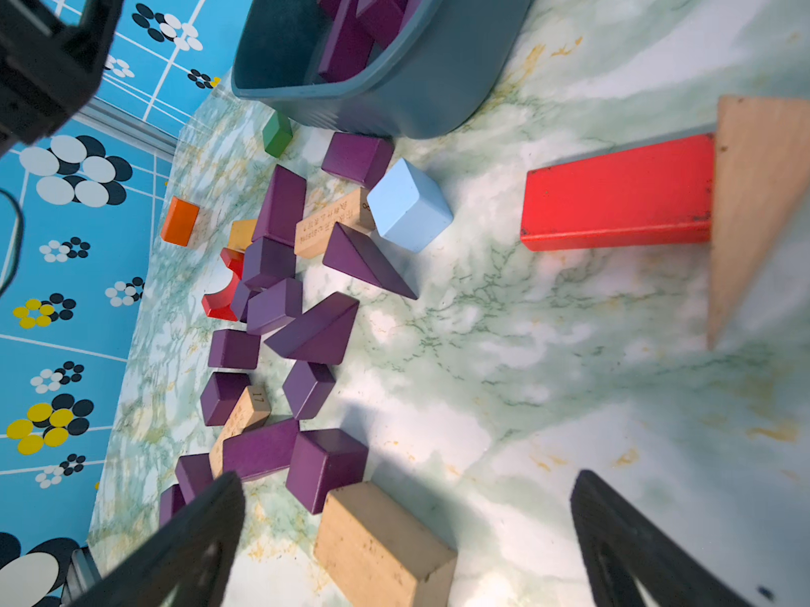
Suppose the light-blue cube at x=411, y=211 is moved to where the red block at x=623, y=199 now sits. Which way does it go in the image, right or left? -> Right
In a horizontally mirrored copy of this shot, the purple brick at x=330, y=456 sits on which side of the red block at x=623, y=199, right or left? -> Right
